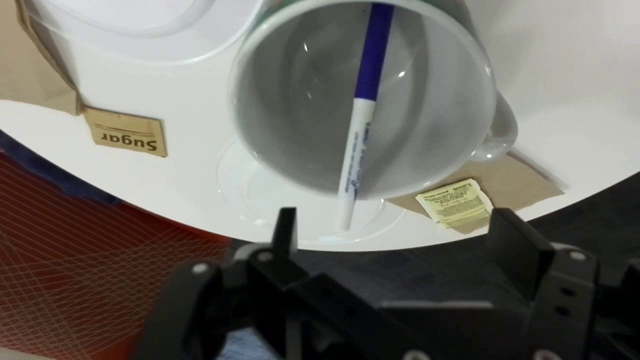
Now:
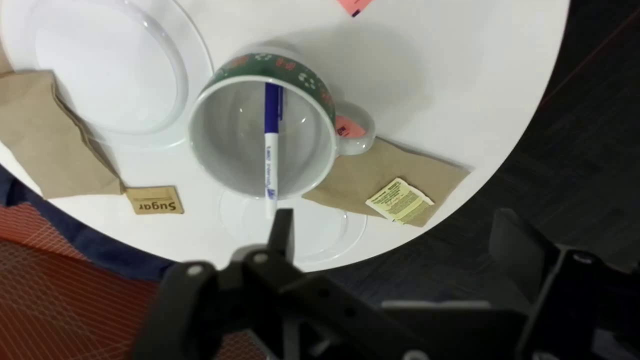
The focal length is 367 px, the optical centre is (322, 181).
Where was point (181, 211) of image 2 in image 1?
[163, 154]
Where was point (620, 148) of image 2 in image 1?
hidden
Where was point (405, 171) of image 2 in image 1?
[484, 172]
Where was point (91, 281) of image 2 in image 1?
[18, 184]
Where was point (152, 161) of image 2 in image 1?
[134, 79]
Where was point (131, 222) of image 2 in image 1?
[87, 153]
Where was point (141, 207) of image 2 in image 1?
[104, 137]
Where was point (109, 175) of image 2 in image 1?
[60, 84]
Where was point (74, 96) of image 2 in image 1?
out of view
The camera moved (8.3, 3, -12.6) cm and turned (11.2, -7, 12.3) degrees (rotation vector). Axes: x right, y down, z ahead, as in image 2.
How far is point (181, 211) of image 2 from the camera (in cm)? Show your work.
Same point in image 1: (163, 154)
Lens distortion: small
Corrected for the turn = (163, 154) rotated by (-11.2, 7, -12.3) degrees = (217, 254)
Disparity in y = 254 − 211 = 43 px
Pixels from centre = 254 − 181 = 73 px
Depth = (focal length × move down − pixels from centre × move ahead) / disparity = (367 × 3 − 73 × (-12.6)) / 43 = (1101 − (-919.8)) / 43 = 2020.8 / 43 = 47.0 cm
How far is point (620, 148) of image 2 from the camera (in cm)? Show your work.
Same point in image 1: hidden, so can't triangulate
Depth ≈ 129.0 cm
